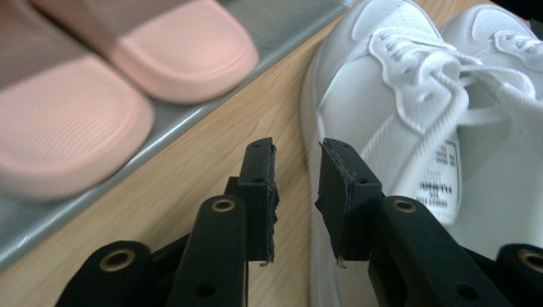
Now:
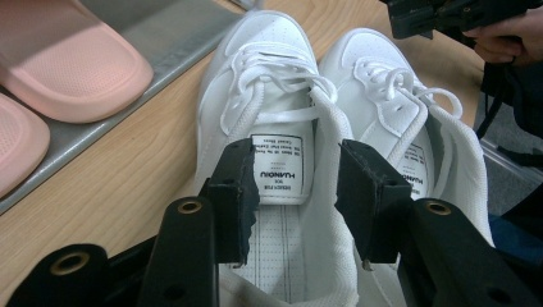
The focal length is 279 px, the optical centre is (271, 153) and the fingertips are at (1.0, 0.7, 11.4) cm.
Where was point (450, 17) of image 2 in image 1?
out of view
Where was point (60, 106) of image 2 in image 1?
[167, 84]
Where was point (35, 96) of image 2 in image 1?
[141, 71]
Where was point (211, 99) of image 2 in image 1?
[343, 88]
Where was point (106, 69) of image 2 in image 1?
[216, 46]
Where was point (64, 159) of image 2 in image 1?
[161, 143]
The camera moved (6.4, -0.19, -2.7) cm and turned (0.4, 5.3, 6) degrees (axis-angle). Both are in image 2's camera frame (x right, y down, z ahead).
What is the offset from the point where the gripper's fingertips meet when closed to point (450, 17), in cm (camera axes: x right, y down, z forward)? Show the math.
Match in image 1: out of view, so can't triangulate
Depth ≈ 26.8 cm
Right of the camera ≈ 17.4 cm
Down from the camera ≈ -13.3 cm
From the fingertips = (right, down, depth) - fingertips = (17.4, -13.3, 26.8) - (1.0, 0.7, 11.4) = (16.4, -14.0, 15.4) cm
Between the fingers? no
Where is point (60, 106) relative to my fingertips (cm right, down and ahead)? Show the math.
Match in image 1: (167, 84)
Lens distortion: small
Corrected for the turn = (167, 84) rotated by (-0.4, -5.3, -6) degrees = (130, 96)
Parallax in x = 130 - 60 = 70 px
Pixels from centre = 130 - 271 = -141 px
Depth = (focal length × move right - pixels from centre × move ahead) / parallax = (279 × 6.4 - (-141) × (-2.7)) / 70 = (1785.6 - 380.7) / 70 = 1404.9 / 70 = 20.1 cm
Right of the camera ≈ -15.4 cm
Down from the camera ≈ -3.4 cm
From the fingertips = (right, down, depth) - fingertips = (-15.4, -3.4, 20.1) - (1.0, 0.7, 11.4) = (-16.4, -4.1, 8.7) cm
Between the fingers? no
